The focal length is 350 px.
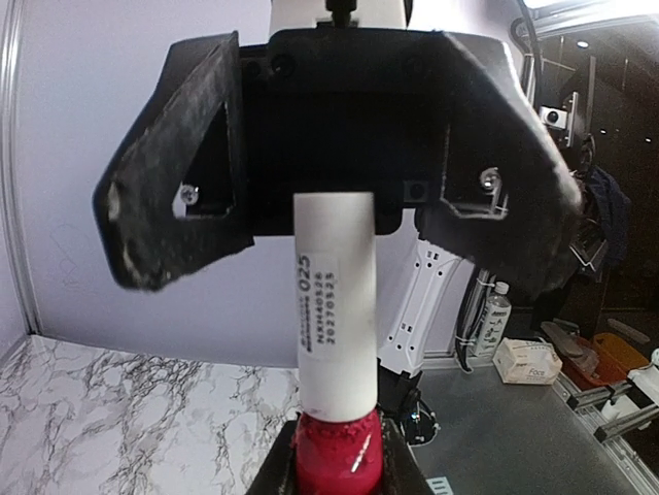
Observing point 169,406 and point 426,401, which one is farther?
point 426,401

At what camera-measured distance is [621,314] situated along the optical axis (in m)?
2.813

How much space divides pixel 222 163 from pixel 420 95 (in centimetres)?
6.2

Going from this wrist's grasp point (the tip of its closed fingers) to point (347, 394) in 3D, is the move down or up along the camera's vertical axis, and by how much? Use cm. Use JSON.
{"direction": "up", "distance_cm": 2.6}

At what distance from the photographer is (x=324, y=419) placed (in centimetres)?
6.6

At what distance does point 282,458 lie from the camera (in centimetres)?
6.6

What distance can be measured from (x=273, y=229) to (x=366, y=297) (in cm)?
6.2

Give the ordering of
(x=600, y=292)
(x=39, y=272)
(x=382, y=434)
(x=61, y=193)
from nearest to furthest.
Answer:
(x=382, y=434)
(x=61, y=193)
(x=39, y=272)
(x=600, y=292)

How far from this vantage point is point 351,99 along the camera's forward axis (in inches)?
3.89

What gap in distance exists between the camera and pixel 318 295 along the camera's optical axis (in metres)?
0.062

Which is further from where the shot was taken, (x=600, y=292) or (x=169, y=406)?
(x=600, y=292)

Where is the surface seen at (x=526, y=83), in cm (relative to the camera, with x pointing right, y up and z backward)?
(37.3, 33.4, -55.4)

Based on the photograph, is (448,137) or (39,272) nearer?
(448,137)

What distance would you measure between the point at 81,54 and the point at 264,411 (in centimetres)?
71.9

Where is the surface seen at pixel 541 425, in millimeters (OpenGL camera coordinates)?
(412, -343, -558)

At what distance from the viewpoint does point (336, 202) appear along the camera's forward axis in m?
0.061

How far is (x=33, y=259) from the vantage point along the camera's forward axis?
0.554 meters

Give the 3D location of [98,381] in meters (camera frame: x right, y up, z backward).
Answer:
(-0.438, -0.233, -0.509)

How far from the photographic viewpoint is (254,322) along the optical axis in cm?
67.9

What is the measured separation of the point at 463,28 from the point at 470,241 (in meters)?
0.639

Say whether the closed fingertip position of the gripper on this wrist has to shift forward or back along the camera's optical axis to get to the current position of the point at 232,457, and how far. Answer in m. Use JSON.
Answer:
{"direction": "forward", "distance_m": 0.346}

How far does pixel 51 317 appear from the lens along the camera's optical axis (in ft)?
1.982

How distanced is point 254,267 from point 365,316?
0.596 metres

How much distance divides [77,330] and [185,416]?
373 millimetres

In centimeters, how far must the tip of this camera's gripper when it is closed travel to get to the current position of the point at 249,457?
45.0

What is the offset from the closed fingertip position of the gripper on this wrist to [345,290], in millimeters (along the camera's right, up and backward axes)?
(1, 47, 31)

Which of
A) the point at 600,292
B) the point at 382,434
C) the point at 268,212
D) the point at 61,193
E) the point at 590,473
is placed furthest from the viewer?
the point at 600,292
